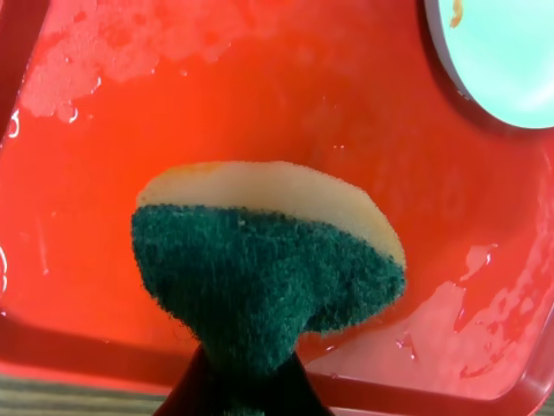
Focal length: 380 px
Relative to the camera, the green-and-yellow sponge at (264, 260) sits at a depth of 0.068 metres.
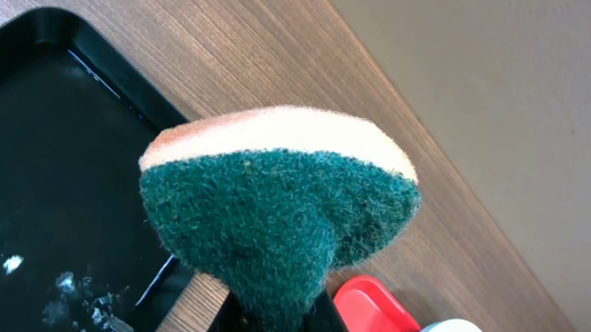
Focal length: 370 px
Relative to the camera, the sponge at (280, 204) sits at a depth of 0.065 metres.
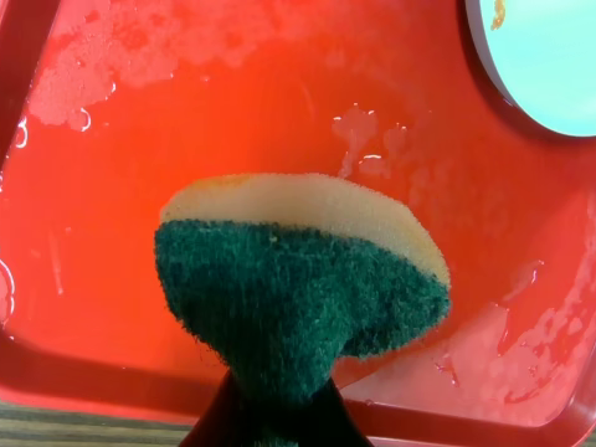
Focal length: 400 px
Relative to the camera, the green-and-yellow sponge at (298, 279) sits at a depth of 0.069 metres.
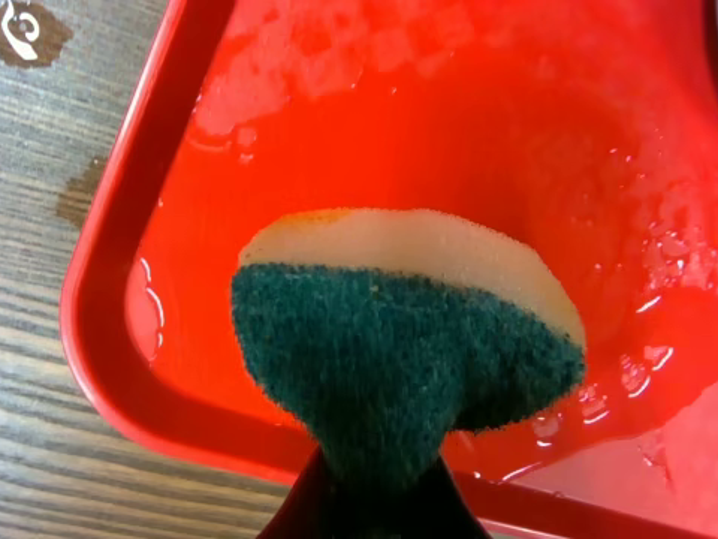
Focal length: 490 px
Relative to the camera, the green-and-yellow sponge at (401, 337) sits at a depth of 0.068 metres.
